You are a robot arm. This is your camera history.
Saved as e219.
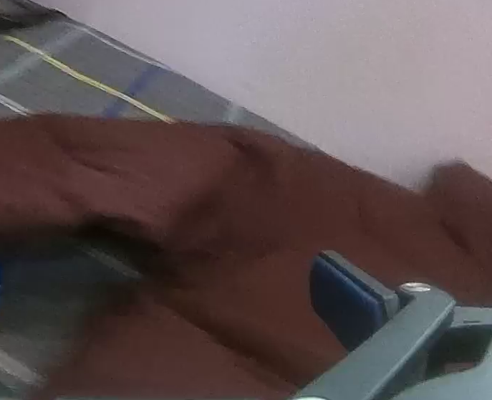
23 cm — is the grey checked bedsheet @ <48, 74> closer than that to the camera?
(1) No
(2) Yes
(1)
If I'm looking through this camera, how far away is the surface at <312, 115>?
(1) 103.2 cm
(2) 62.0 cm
(2)
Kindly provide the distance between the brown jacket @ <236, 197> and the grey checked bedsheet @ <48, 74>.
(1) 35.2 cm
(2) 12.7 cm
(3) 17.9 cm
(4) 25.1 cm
(4)
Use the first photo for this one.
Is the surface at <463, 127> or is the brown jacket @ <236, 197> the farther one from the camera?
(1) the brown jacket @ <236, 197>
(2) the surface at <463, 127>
(2)
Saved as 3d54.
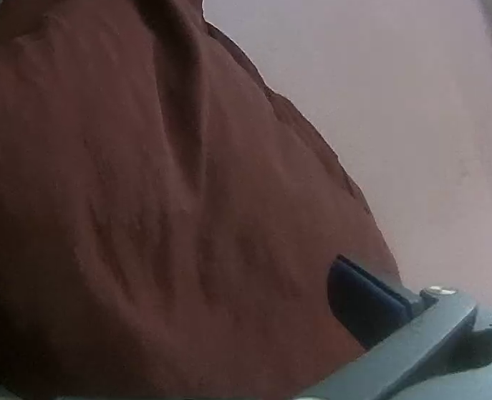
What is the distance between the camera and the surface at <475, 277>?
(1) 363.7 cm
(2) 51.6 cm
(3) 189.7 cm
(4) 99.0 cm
(4)
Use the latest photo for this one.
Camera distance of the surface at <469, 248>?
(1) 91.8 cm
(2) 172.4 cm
(1)
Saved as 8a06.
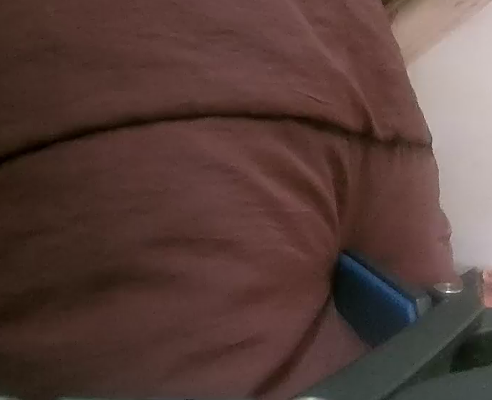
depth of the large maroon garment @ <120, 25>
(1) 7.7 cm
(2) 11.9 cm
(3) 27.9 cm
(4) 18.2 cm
(2)
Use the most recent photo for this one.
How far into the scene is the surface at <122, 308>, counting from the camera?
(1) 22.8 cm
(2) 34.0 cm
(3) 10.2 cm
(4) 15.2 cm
(3)
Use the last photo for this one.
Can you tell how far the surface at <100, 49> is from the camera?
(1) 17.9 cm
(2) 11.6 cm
(2)
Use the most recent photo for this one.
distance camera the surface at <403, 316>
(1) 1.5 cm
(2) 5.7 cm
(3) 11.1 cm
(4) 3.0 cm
(3)
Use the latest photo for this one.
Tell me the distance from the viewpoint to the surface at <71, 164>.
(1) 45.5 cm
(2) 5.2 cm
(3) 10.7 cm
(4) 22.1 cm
(3)
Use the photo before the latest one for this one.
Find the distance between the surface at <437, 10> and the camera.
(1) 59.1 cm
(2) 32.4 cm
(1)
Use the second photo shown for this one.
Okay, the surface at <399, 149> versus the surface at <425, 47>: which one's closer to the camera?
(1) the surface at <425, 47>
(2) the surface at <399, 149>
(1)
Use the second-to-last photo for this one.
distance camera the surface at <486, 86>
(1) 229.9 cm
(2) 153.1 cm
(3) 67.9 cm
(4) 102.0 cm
(3)
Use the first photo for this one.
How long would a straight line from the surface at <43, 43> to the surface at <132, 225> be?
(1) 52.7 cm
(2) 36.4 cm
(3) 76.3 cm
(2)
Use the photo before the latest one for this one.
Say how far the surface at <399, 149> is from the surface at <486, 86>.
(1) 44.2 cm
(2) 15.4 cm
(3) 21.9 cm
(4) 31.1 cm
(2)
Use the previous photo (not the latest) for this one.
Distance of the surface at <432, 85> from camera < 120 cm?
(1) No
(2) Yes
(2)
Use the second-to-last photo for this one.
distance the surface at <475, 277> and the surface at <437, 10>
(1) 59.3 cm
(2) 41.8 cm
(1)
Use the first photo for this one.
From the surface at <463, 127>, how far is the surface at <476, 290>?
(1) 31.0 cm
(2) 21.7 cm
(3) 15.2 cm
(2)
